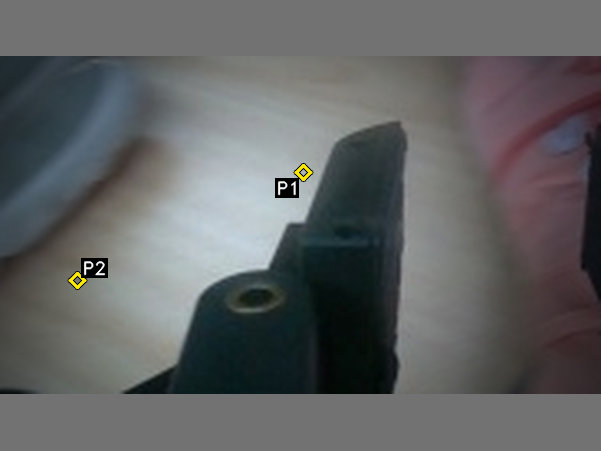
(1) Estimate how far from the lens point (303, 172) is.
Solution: 22.8 centimetres
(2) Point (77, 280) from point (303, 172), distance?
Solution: 7.2 centimetres
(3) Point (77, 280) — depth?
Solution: 22.0 centimetres
